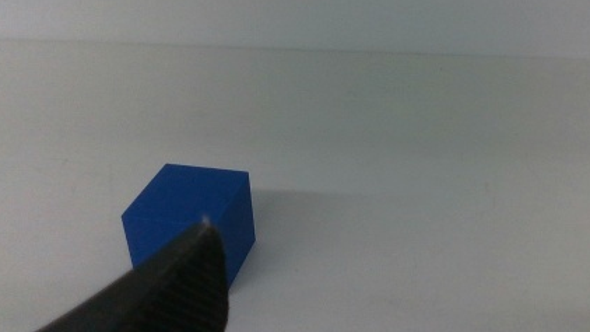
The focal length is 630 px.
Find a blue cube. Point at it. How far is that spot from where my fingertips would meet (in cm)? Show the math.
Where the fingertips would meet: at (415, 276), depth ≈ 11.9 cm
Blue cube: at (192, 194), depth ≈ 34.7 cm
Forward = object depth − fingertip depth = 34.7 − 11.9 = 22.8 cm
Right of the fingertips ≈ -10.8 cm
Down from the fingertips ≈ 1.6 cm
Distance = √(forward² + right² + down²) = √(22.8² + (-10.8)² + 1.6²) = 25.3 cm
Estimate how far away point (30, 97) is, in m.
0.548
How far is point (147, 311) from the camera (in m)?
0.086
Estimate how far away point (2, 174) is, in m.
0.444
